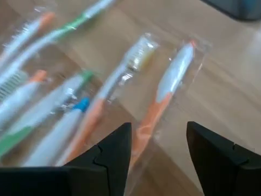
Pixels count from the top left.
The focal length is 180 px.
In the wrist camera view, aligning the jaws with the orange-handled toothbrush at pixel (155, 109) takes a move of 2 millimetres to the left and 1 millimetre up.
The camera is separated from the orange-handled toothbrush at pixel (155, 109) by 132 millimetres.
